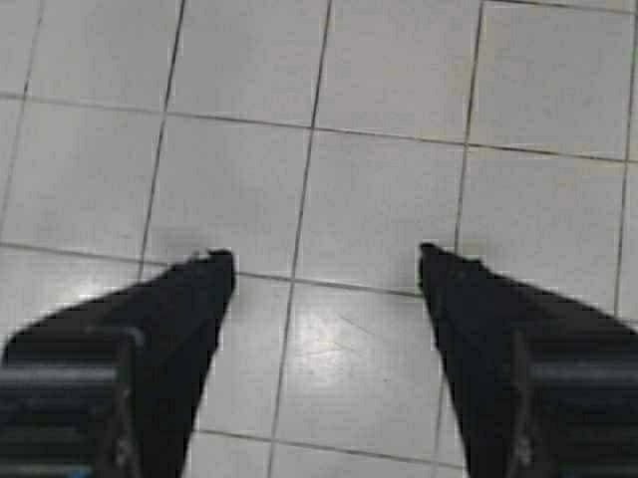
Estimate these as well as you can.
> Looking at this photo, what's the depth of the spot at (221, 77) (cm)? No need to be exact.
roughly 119 centimetres
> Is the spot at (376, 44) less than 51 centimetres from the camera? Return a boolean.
false
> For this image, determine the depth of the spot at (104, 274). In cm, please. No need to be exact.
roughly 116 centimetres
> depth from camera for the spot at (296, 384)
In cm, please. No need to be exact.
roughly 114 centimetres
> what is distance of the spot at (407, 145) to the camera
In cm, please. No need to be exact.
roughly 117 centimetres
